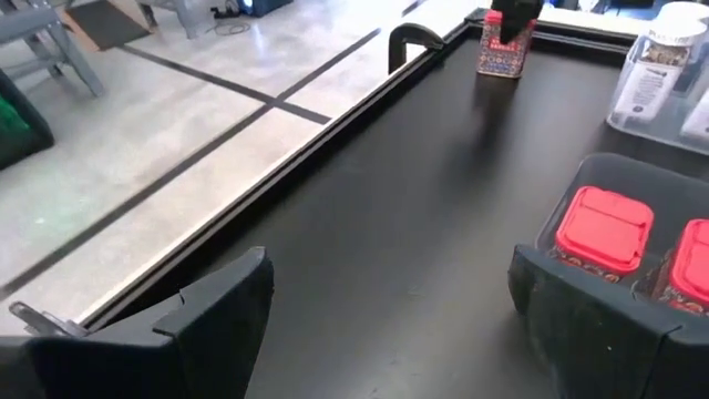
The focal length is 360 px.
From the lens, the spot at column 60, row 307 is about 1.34 metres away.
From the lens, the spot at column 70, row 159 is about 2.01 metres away.
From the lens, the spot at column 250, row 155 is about 1.88 metres away.
